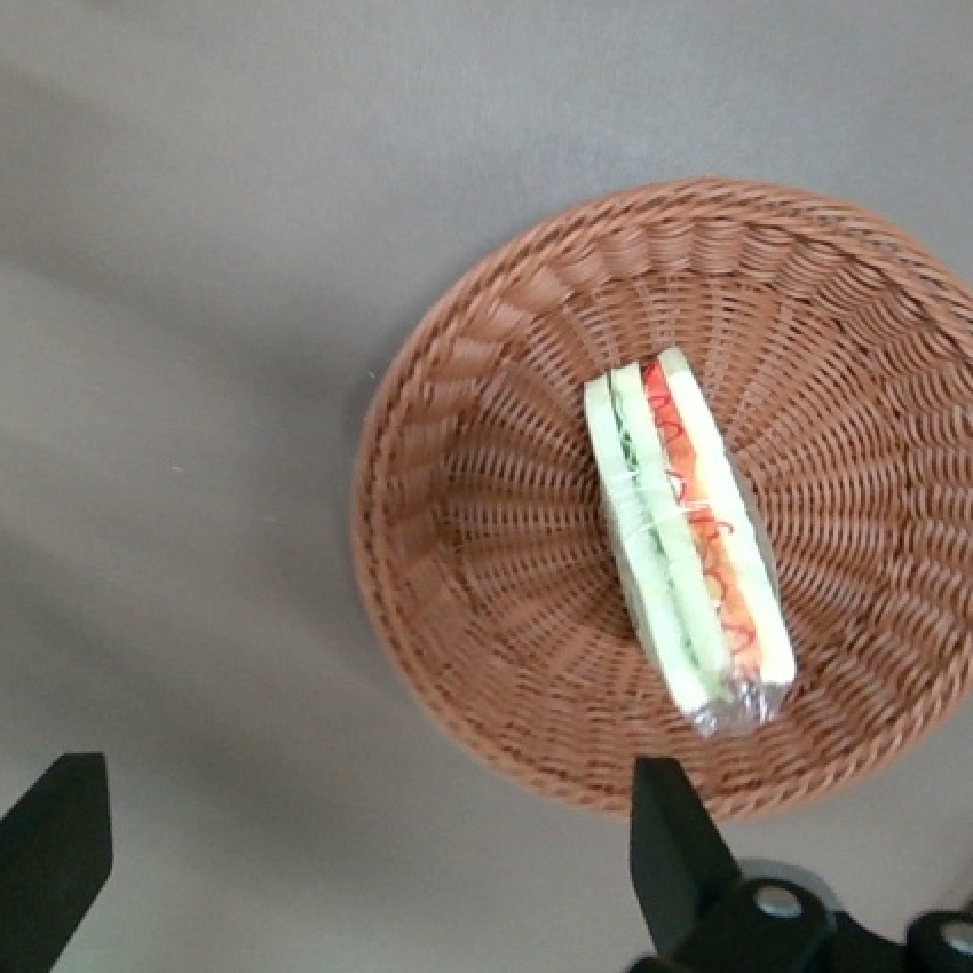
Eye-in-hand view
Prompt: The wicker basket located at (866, 390), left of the hand or right of it?
Response: I'd say right.

Prompt: In this wrist-cam shot, should you move up or down to point straight at the wicker basket located at (866, 390)?
Response: Move the hand up.

Prompt: How far does the hand need to go straight ahead to be even with the wicker basket located at (866, 390)?
Response: Still 25.4 cm.

